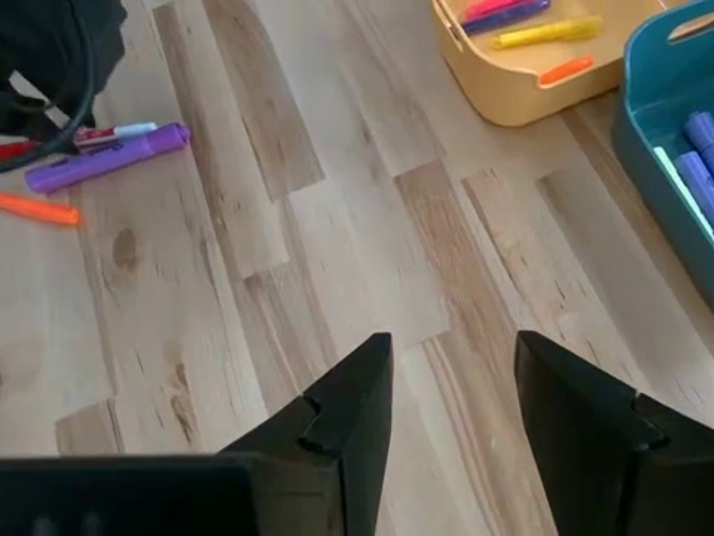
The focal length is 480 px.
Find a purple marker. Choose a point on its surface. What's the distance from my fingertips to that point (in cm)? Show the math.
Where the fingertips would meet: at (458, 350), depth ≈ 10.9 cm
Purple marker: at (72, 170), depth ≈ 35.7 cm
Ahead = object depth - fingertip depth = 35.7 - 10.9 = 24.8 cm
Right of the fingertips ≈ -26.4 cm
Down from the fingertips ≈ -9.1 cm
Distance = √(ahead² + right² + down²) = √(24.8² + (-26.4)² + (-9.1)²) = 37.3 cm
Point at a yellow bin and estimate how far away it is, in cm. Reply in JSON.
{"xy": [496, 73], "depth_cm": 28.9}
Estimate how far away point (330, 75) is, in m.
0.386
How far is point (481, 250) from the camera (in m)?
0.327
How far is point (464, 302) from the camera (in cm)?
31.6
